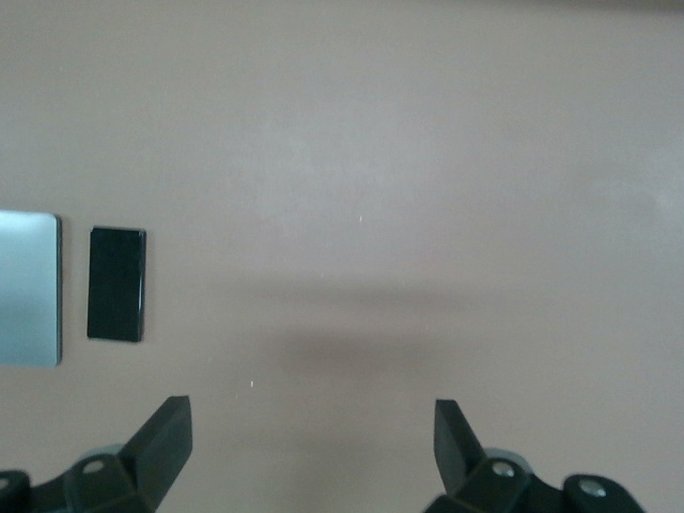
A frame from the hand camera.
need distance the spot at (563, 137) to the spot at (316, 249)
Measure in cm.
Approx. 36.7 centimetres

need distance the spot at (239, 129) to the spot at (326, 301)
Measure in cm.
Approx. 25.9 centimetres

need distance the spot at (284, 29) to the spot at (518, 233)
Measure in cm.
Approx. 41.5 centimetres

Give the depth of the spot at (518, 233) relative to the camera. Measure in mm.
Approx. 567 millimetres

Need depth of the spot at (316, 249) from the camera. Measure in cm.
Approx. 56.6 centimetres

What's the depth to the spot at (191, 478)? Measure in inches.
Approx. 23.4 inches

